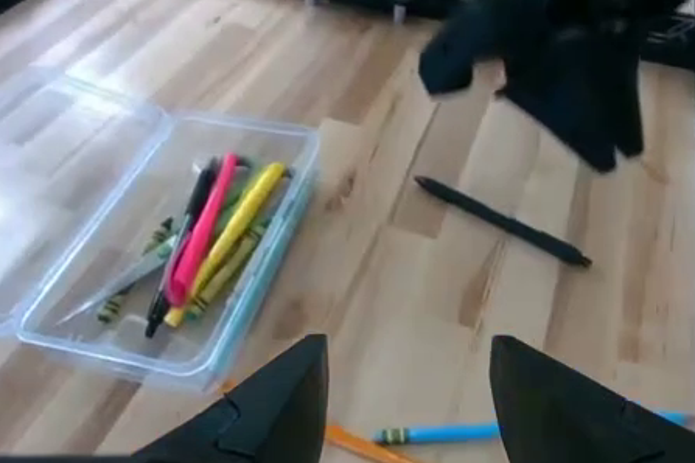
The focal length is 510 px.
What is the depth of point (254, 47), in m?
0.514
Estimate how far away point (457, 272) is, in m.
0.348
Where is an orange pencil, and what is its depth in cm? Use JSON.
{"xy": [341, 438], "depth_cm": 27.7}
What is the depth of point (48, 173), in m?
0.403
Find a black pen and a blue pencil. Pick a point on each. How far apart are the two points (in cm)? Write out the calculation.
Black pen: at (538, 238), depth ≈ 35.9 cm
Blue pencil: at (462, 432), depth ≈ 27.8 cm
Offset across the image ≈ 13.3 cm
Depth offset = 35.9 − 27.8 = 8.1 cm
Total distance = √(offset across the image² + depth offset²) = √(13.3² + 8.1²) = 15.6 cm
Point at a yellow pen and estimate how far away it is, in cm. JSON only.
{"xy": [275, 170], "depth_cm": 37.8}
